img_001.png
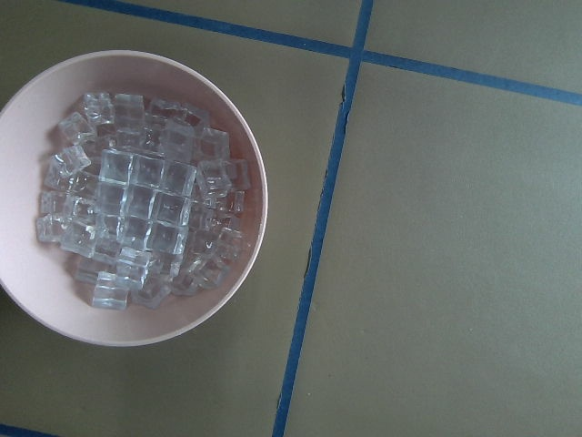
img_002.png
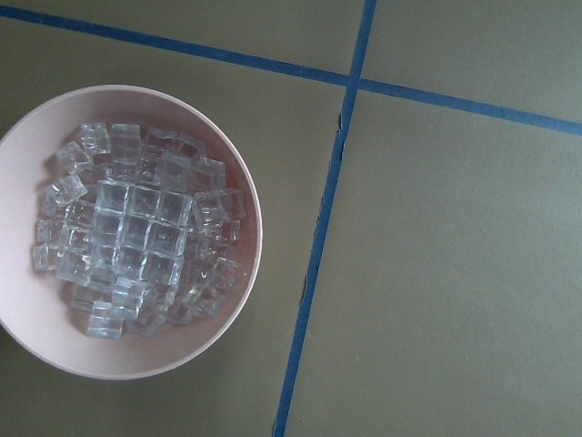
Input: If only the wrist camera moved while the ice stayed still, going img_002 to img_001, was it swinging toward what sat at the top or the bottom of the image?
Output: the top
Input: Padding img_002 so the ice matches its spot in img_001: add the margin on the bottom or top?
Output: top
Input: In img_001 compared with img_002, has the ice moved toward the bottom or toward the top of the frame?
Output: toward the bottom
